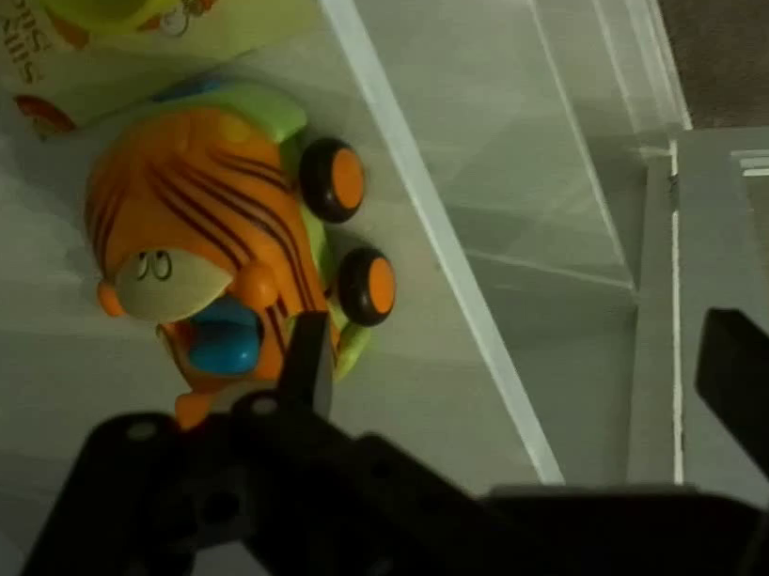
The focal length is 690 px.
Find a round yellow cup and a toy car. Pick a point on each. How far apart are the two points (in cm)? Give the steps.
Round yellow cup: at (111, 6), depth ≈ 20.7 cm
Toy car: at (211, 201), depth ≈ 20.7 cm
Offset in the image plane ≈ 6.6 cm
Depth offset = 20.7 - 20.7 = 0.0 cm
Straight-line distance = √(offset in the image plane² + depth offset²) = √(6.6² + 0.0²) = 6.6 cm
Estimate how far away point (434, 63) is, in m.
0.512
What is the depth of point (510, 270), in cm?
57.6
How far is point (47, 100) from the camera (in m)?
0.275
